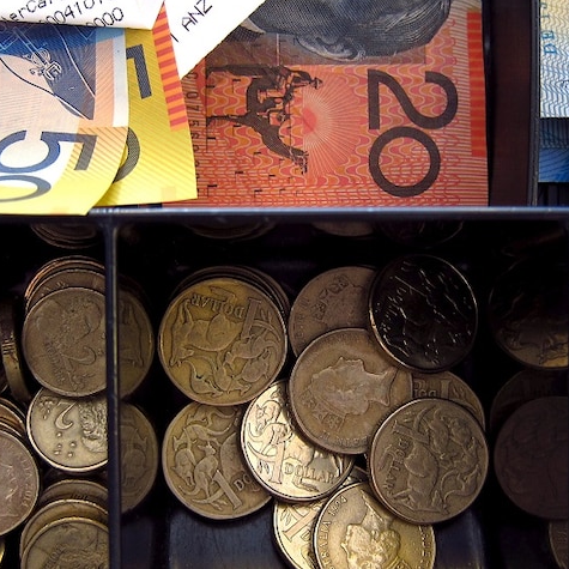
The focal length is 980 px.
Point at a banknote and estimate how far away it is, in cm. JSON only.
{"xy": [152, 126], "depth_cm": 18.8}
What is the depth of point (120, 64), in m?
0.191
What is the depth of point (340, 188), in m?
0.204
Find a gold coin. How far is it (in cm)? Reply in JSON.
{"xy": [222, 341], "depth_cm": 19.6}
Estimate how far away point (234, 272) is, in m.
0.198
